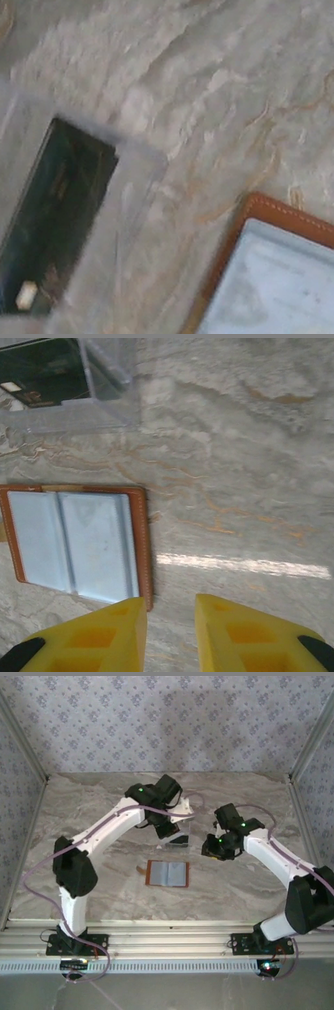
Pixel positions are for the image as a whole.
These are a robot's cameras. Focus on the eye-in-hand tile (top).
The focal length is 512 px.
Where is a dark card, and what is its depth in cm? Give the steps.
Location: (48, 219)
Endpoints: (13, 315), (87, 133)
Size in pixels = sqrt((87 - 13)^2 + (315 - 133)^2) = 196 px
True size: about 8.7 cm
Depth = focal length * true size / size in pixels = 512 * 8.7 / 196 = 22.7 cm
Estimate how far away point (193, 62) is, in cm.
24.7
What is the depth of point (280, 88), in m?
0.24
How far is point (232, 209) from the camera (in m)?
0.25
